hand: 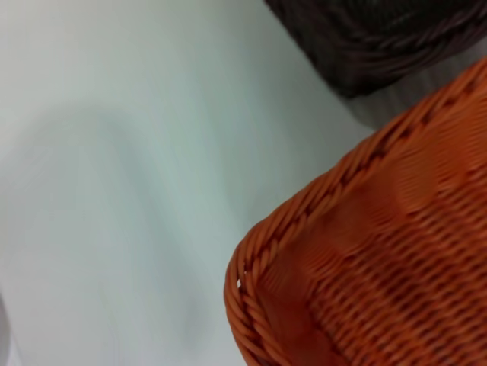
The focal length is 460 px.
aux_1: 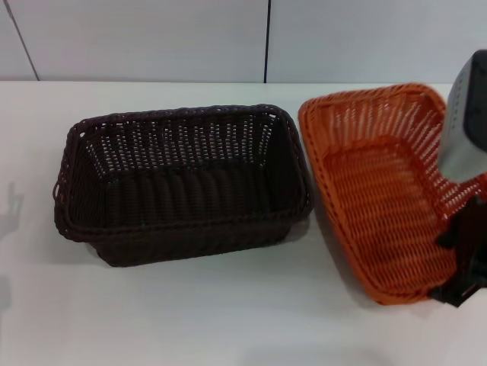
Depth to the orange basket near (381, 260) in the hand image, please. 26.9 cm
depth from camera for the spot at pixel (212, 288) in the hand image 28.6 cm
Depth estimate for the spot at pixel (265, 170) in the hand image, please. 30.0 cm
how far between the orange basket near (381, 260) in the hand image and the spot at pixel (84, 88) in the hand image 22.0 cm
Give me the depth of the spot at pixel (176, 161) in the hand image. 30.2 cm
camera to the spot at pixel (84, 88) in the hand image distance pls 31.2 cm
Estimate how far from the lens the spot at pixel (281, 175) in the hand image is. 29.9 cm
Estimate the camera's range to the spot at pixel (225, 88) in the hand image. 31.1 cm
